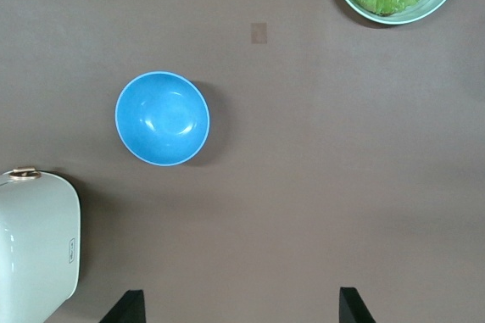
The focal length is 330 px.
fingers to the sky-blue bowl at (161,109) forward along the approach axis = 357 millimeters
planar end effector move to the sky-blue bowl at (161,109) = left: 150 millimeters and up: 126 millimeters
